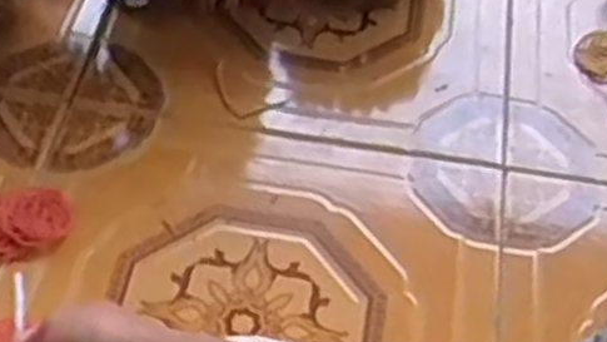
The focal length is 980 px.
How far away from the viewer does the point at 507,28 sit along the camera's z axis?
39.32 inches

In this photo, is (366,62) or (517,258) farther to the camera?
(366,62)

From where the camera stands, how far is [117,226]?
32.28 inches

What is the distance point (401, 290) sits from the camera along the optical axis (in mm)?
785

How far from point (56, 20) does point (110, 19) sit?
0.316ft

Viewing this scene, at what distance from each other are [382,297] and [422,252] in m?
0.058

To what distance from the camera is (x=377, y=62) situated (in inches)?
38.72

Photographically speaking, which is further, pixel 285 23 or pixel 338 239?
pixel 285 23

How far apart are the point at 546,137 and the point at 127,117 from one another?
382 mm

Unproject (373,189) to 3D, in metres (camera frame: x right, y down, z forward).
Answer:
(0.061, 0.016, 0.852)

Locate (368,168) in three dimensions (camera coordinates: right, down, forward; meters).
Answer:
(0.058, -0.002, 0.870)

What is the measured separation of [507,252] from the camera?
0.814m

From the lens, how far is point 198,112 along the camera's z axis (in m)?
0.895

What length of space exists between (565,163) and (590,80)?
4.51 inches

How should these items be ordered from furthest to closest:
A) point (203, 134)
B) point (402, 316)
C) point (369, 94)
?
point (369, 94) > point (203, 134) > point (402, 316)

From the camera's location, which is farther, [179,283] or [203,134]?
[203,134]

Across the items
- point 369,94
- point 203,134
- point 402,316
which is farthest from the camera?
point 369,94

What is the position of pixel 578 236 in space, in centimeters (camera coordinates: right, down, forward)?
(23.1, 5.5, 81.8)

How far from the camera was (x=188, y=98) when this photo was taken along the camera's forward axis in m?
0.903

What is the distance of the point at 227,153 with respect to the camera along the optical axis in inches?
34.28

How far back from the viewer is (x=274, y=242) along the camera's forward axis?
810 millimetres

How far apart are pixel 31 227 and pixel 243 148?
0.195 metres

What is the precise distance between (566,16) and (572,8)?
1.6 cm
